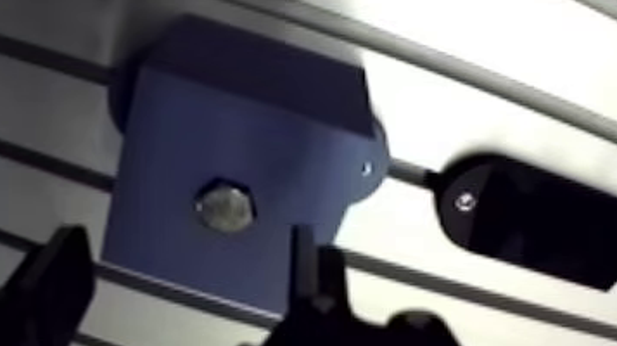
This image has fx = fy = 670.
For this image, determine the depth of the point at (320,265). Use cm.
15.3

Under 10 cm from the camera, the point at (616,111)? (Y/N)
N

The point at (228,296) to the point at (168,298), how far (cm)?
10.3

